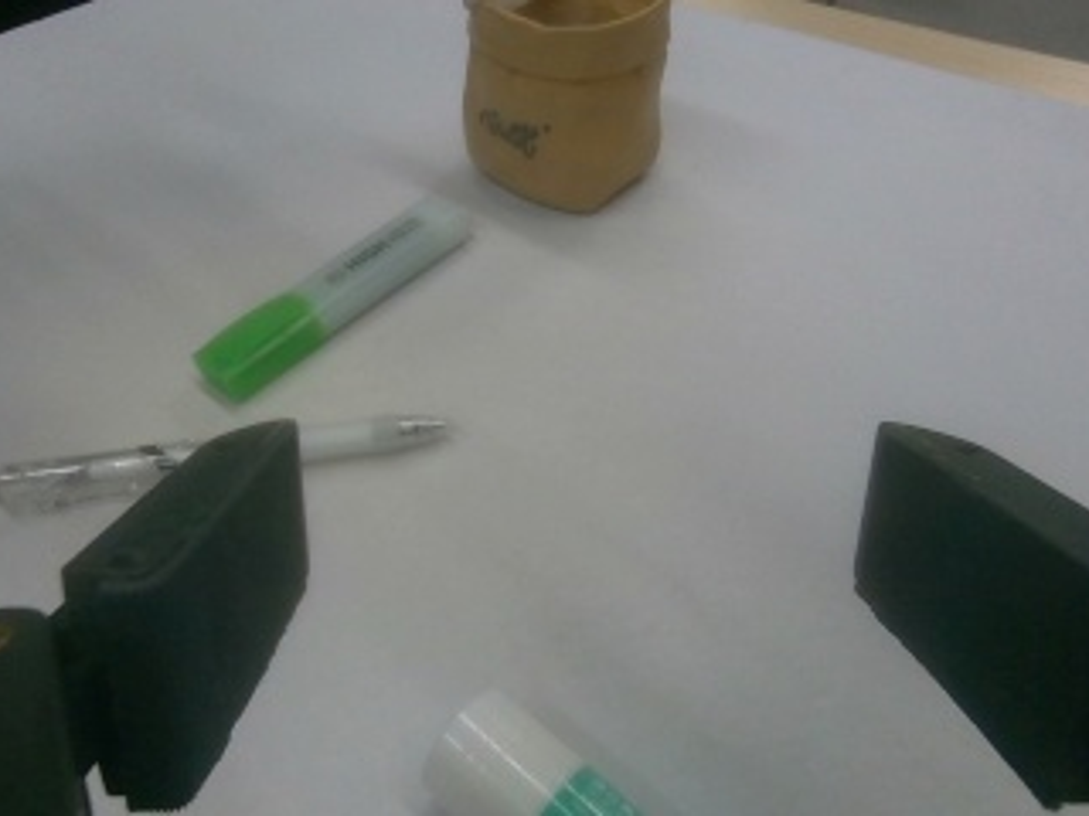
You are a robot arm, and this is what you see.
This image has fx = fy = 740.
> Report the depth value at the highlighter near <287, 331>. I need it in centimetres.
25.6 cm
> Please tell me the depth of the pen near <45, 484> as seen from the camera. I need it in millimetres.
225 mm
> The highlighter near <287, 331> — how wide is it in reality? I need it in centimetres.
2.4 cm
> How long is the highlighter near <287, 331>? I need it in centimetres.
11.9 cm
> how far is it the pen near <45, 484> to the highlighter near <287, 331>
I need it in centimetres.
8.8 cm
